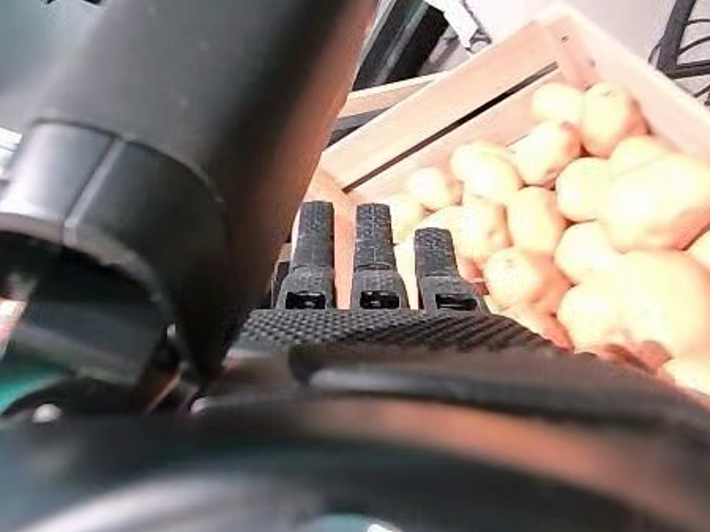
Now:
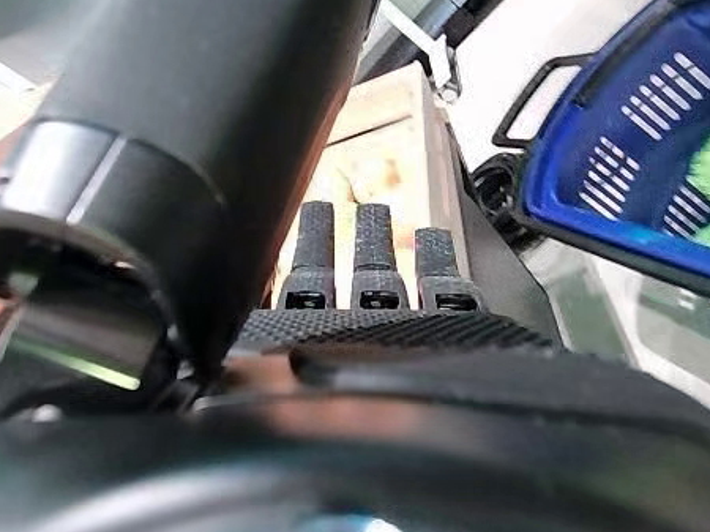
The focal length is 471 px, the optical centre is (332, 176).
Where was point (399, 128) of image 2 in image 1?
[547, 84]
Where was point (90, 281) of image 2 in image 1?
on the gripper
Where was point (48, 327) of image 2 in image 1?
on the gripper
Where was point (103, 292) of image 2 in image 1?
on the gripper
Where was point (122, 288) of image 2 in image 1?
on the gripper
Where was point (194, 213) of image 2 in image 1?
on the gripper
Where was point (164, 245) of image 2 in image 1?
on the gripper
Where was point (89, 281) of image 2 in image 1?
on the gripper
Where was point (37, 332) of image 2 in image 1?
on the gripper
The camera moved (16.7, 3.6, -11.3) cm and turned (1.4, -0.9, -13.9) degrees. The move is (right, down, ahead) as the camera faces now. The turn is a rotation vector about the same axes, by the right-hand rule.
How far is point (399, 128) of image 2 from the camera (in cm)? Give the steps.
In image 1: (547, 84)
Lens distortion: small
Corrected for the turn = (547, 84) rotated by (-1.4, 0.9, 13.9) degrees = (570, 150)
Disparity in x = 570 − 399 = 171 px
Pixels from centre = 570 − 332 = 238 px
Depth = (focal length × move right − pixels from centre × move ahead) ÷ disparity = (471 × 16.7 − 238 × (-11.3)) ÷ 171 = (7865.7 − (-2689.4)) ÷ 171 = 10555.1 ÷ 171 = 61.7 cm
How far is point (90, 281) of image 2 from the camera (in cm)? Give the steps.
In image 1: it moves with the camera, so can't triangulate
Estimated depth ≈ 5.3 cm
